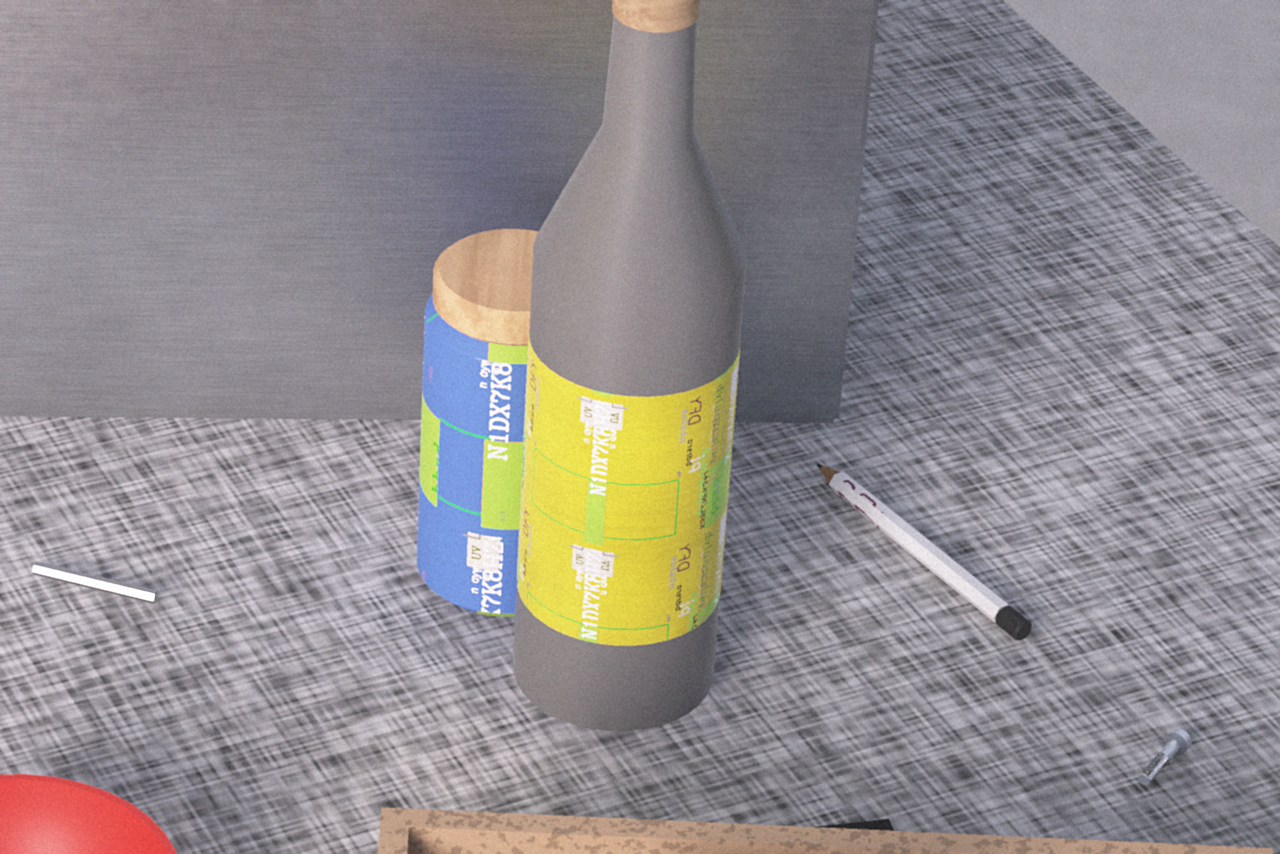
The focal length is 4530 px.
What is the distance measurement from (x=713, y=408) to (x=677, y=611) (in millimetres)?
86

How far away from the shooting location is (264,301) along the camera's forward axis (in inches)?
71.06

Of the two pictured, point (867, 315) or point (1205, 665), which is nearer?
point (1205, 665)

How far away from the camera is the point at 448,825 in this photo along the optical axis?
4.956 ft

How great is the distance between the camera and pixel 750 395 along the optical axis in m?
1.85

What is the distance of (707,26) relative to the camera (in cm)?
174.7

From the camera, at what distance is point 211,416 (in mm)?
1835

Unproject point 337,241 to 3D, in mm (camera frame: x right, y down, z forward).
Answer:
(-120, -73, 1791)

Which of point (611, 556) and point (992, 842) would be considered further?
point (611, 556)

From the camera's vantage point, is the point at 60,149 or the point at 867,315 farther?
the point at 867,315

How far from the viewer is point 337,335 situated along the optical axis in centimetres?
181.6

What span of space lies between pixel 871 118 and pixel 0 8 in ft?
1.60

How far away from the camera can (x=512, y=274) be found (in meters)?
1.68

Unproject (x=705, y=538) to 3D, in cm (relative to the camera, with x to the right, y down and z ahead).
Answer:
(2.4, 4.1, 164.8)

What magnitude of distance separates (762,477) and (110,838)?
369mm

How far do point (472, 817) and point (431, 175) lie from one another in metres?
0.35

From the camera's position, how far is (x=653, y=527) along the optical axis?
163.0 centimetres
